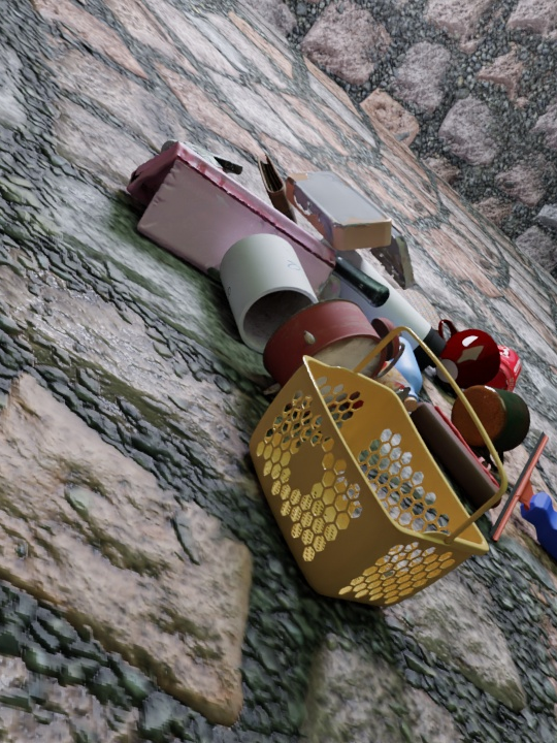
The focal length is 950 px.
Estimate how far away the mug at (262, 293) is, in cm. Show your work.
Edge pixels: (240, 239), (281, 325)
Actual span across the line of sight: about 9.8 cm
Span in the image = sqrt((281 - 240)^2 + (325 - 239)^2) = 95 px
Distance from the camera = focal length * actual span / span in the image = 950 * 9.8 / 95 = 98.0 cm
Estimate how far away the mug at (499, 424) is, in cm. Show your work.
Edge pixels: (451, 419), (530, 419)
Actual span across the line of sight: about 10.5 cm
Span in the image = 530 - 451 = 79 px
Distance from the camera = focal length * actual span / span in the image = 950 * 10.5 / 79 = 126.3 cm
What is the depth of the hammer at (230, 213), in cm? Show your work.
Edge pixels: (132, 191), (409, 256)
Actual span across the line of sight: about 35.2 cm
Span in the image = sqrt((409 - 132)^2 + (256 - 191)^2) = 285 px
Distance from the camera = focal length * actual span / span in the image = 950 * 35.2 / 285 = 117.3 cm
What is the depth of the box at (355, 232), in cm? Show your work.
Edge pixels: (298, 173), (412, 286)
Actual span across the line of sight: about 20.2 cm
Span in the image = sqrt((412 - 298)^2 + (286 - 173)^2) = 161 px
Distance from the camera = focal length * actual span / span in the image = 950 * 20.2 / 161 = 119.2 cm
